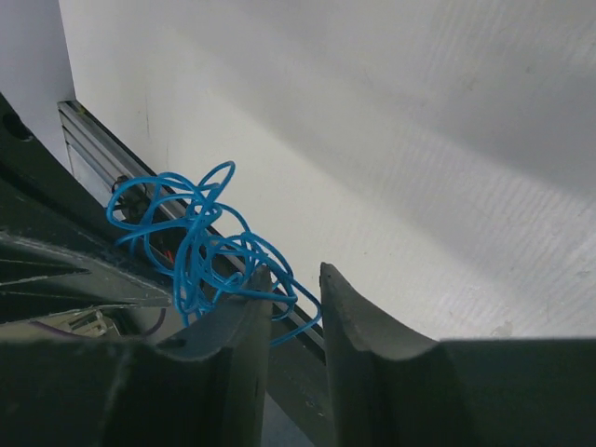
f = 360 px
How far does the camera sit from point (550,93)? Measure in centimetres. 15.3 centimetres
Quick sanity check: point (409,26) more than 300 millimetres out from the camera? No
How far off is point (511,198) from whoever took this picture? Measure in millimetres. 179 millimetres
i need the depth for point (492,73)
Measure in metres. 0.165 metres
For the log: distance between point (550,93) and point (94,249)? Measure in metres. 0.192 metres
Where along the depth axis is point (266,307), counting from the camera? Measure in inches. 4.7 inches
